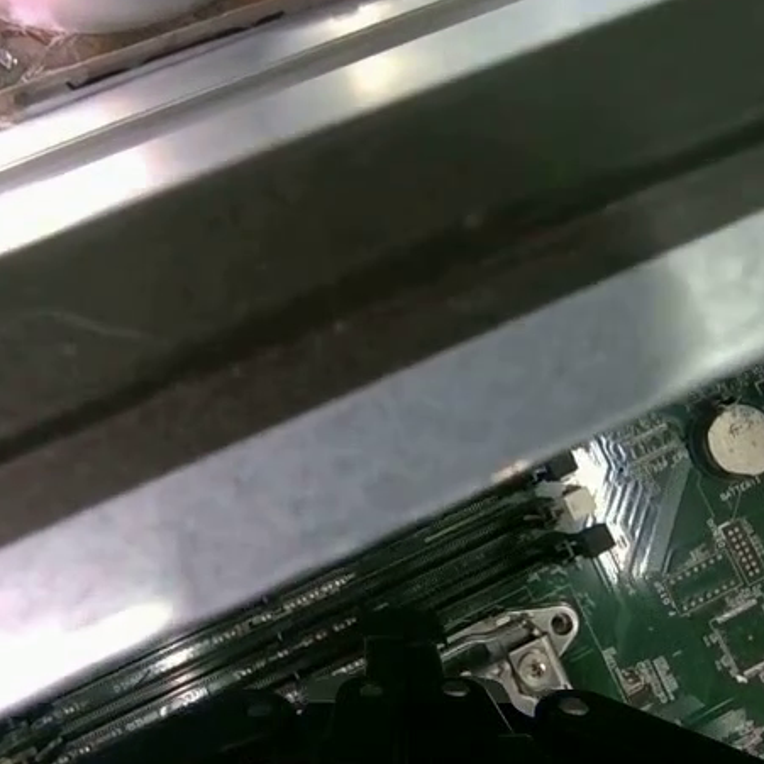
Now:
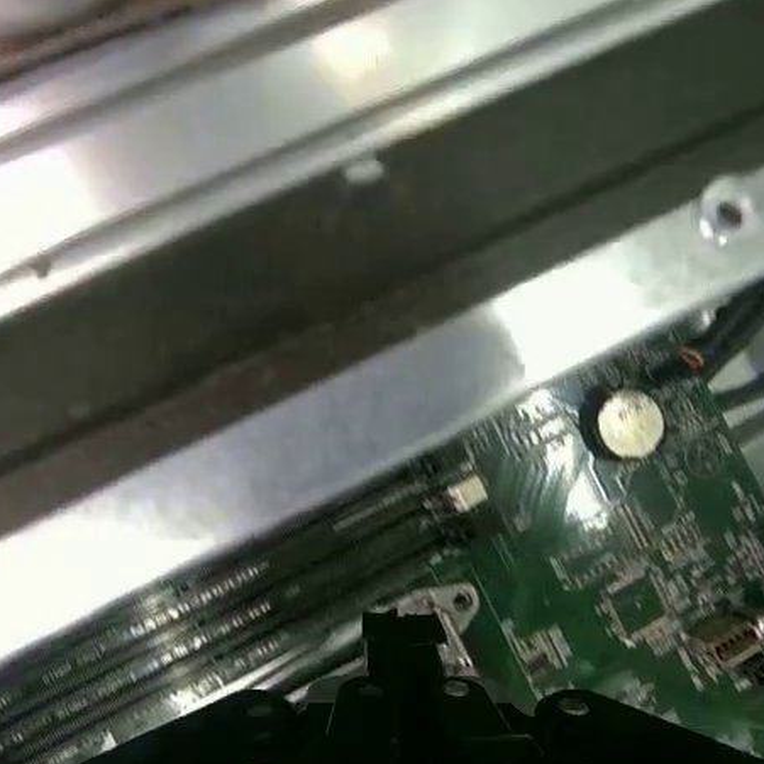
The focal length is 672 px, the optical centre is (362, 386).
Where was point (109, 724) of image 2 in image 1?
hidden
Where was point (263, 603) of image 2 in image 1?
[349, 617]
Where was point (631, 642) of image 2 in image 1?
[742, 678]
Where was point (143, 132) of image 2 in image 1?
[234, 131]
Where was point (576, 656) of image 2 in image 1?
[683, 690]
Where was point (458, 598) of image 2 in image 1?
[555, 620]
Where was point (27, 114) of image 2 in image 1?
[118, 112]
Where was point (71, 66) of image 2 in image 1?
[165, 66]
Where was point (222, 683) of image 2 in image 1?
hidden
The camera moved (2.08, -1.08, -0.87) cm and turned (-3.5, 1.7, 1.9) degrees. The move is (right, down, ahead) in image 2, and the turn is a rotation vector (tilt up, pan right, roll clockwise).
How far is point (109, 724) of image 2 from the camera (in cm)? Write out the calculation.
In image 1: hidden, so can't triangulate
Depth by eye ~ 18.0 cm
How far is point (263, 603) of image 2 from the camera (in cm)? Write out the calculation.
In image 1: (349, 617)
Lens distortion: small
Corrected for the turn = (349, 617) rotated by (3.5, -1.7, -1.9) degrees = (336, 573)
Shift in x = 336 - 263 = 73 px
Pixels from centre = 336 - 362 = -26 px
Depth = (focal length * move right - pixels from centre * move ahead) / shift = (672 * 2.08 - (-26) * (-0.87)) / 73 = (1397.76 - 22.62) / 73 = 1375.14 / 73 = 18.8 cm
